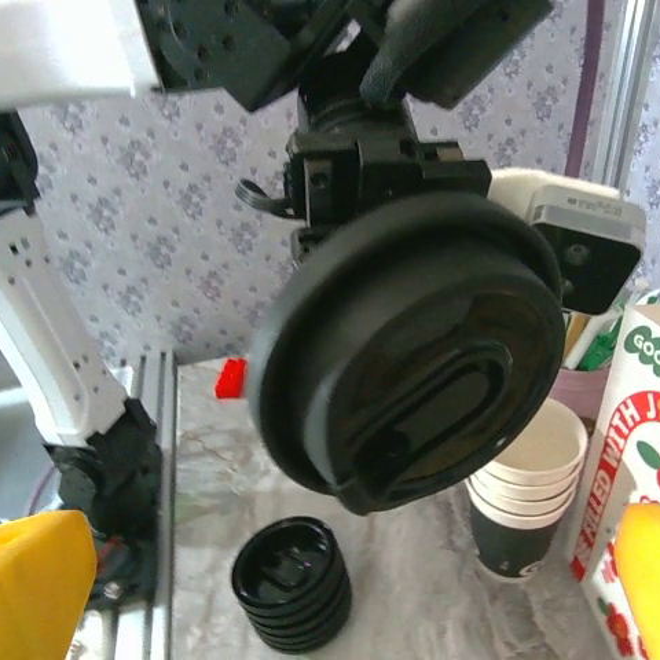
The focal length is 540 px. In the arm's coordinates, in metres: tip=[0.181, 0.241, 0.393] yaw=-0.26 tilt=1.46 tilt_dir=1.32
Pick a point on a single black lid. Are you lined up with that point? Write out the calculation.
Single black lid: pixel (410, 365)
Spot straight below the gripper: below the image
Gap right in the image ~ 0.014 m
Gap up in the image ~ 0.038 m
Image right, in the arm's axes = (cos(yaw), sin(yaw)) = (cos(-0.26), sin(-0.26)) = (0.966, -0.257)
Image up, in the arm's axes = (-sin(yaw), cos(yaw)) = (0.257, 0.966)
Move = gap right * image right + gap up * image up = 0.014 * (0.966, -0.257) + 0.038 * (0.257, 0.966) = (0.023, 0.033) m
Goal = tip + move = (0.181, 0.241) + (0.023, 0.033) = (0.204, 0.274) m
Distance to move = sqrt(0.023**2 + 0.033**2) = 0.040 m
Lined up (within 0.02 m)? 0.040 >= 0.02, so no
